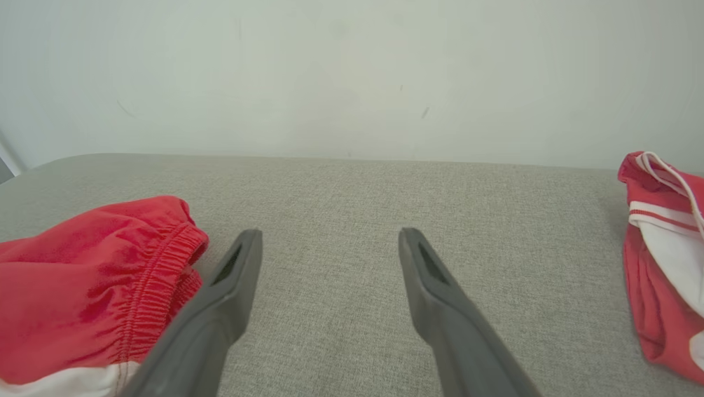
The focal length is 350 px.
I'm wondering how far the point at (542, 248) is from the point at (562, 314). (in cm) 5.2 cm
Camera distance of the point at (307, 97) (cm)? 50.9 cm
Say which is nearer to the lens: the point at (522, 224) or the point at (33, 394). the point at (33, 394)
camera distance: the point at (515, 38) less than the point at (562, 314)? nope
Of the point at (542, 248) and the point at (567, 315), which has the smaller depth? the point at (567, 315)
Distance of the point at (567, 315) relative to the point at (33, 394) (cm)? 25.6 cm
